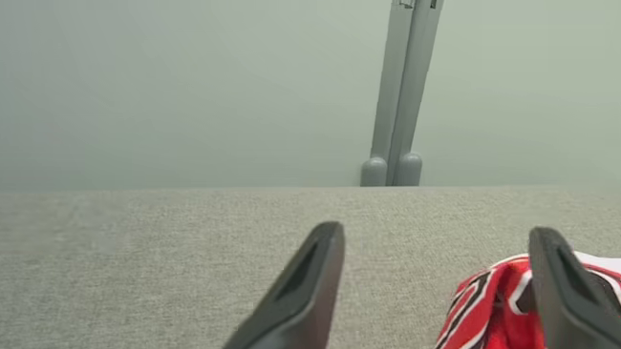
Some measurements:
which one is more distant pixel (353,52) or pixel (288,228)
pixel (353,52)
which is deeper pixel (199,167) or pixel (601,341)
pixel (199,167)
Which is more close to camera, pixel (476,249) or pixel (30,143)?
pixel (476,249)
How far does pixel (466,154) lie from the point of view of this shot? (Unit: cm) A rough figure will do. Leave out the unit.
72
